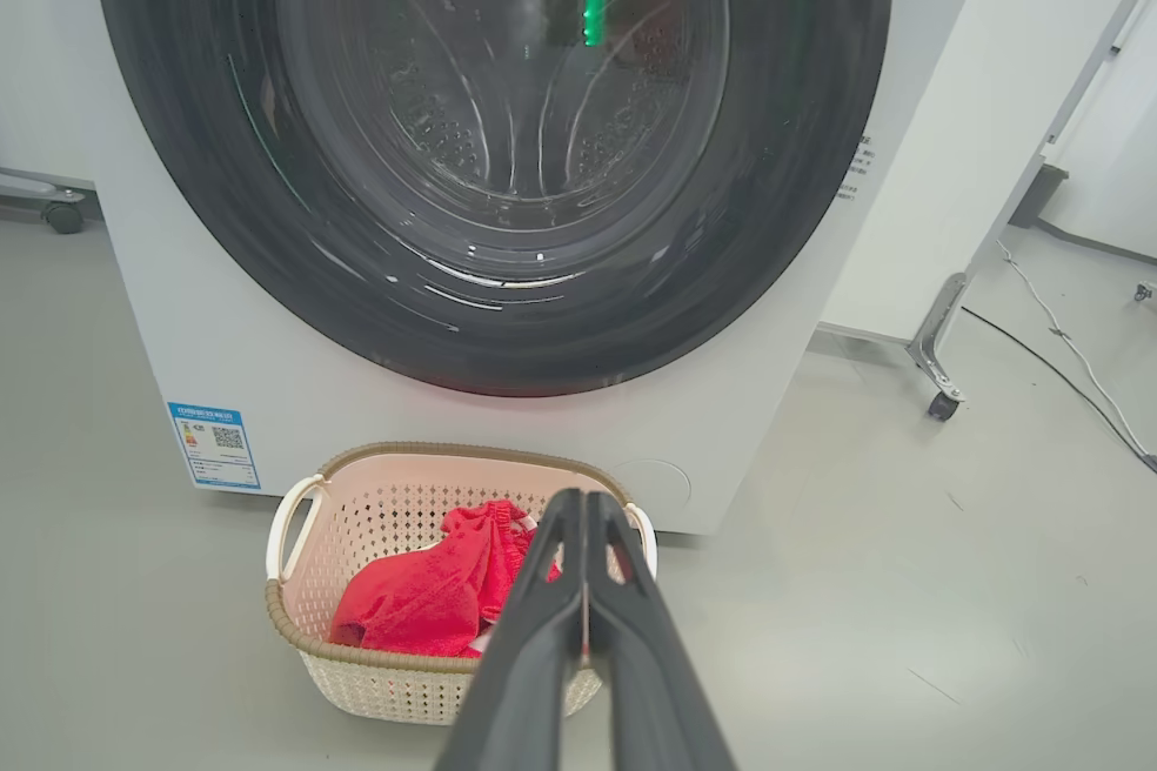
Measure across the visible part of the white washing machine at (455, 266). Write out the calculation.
Physical size ≈ 56.7 cm
Opposite edges: (120, 266), (841, 266)
Apparent size = 841 − 120 = 721 px
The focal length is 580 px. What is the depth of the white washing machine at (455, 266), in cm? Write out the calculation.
Depth = focal length × physical size ÷ apparent size = 580 × 56.7 ÷ 721 = 45.6 cm
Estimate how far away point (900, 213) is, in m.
0.997
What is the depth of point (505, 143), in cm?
43.1
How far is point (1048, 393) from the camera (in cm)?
129.4
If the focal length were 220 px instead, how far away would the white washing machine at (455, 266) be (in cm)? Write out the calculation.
Depth = focal length × physical size ÷ apparent size = 220 × 56.7 ÷ 721 = 17.3 cm
